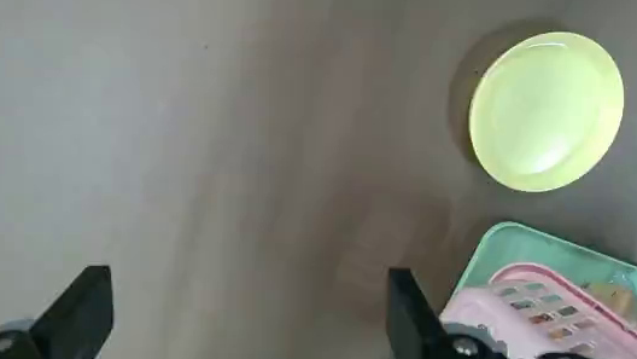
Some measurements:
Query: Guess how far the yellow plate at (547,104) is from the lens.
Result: 54.0cm
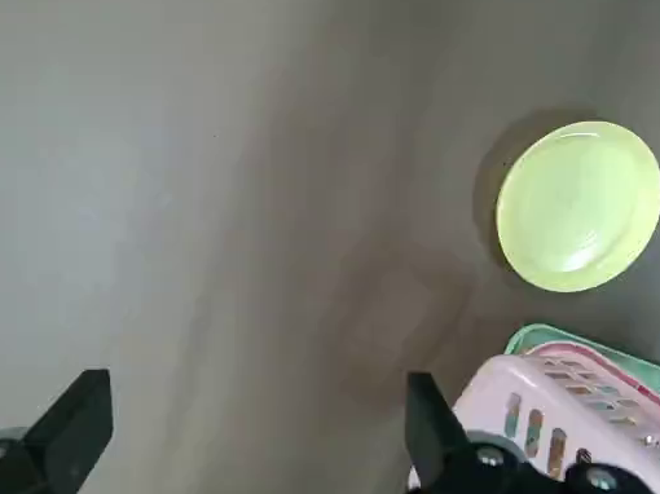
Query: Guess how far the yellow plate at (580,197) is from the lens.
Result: 54.0cm
